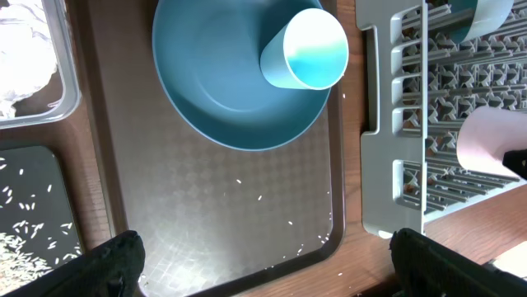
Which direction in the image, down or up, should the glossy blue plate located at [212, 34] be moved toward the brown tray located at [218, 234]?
Down.

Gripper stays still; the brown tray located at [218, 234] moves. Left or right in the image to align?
Right.

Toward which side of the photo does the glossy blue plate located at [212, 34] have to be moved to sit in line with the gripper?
Right.

